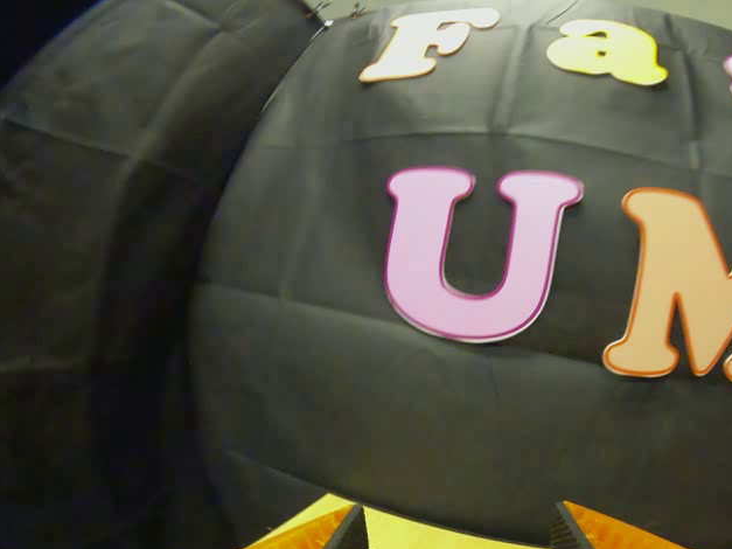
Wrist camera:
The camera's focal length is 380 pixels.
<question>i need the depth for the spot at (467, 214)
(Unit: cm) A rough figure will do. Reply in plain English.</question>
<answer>The depth at the spot at (467, 214) is 61 cm.</answer>
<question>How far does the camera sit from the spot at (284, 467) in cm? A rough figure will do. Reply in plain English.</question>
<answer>The depth of the spot at (284, 467) is 63 cm.</answer>
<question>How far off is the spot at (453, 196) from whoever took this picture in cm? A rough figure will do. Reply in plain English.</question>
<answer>The depth at the spot at (453, 196) is 63 cm.</answer>
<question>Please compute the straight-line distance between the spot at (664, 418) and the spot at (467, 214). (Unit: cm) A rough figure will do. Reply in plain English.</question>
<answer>A string stretched from the spot at (664, 418) to the spot at (467, 214) would measure 50 cm.</answer>
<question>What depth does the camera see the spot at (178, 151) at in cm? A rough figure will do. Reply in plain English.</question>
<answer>The spot at (178, 151) lies at roughly 70 cm from the camera.</answer>
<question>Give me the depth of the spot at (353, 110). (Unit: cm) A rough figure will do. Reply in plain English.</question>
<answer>The spot at (353, 110) sits 81 cm from the camera.</answer>
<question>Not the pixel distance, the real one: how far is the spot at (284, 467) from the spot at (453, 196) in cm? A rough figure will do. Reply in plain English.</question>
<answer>The real-world distance between the spot at (284, 467) and the spot at (453, 196) is approximately 66 cm.</answer>
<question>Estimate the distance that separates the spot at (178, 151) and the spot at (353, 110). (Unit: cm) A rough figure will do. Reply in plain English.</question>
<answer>Measured point to point, the spot at (178, 151) and the spot at (353, 110) are 41 cm apart.</answer>
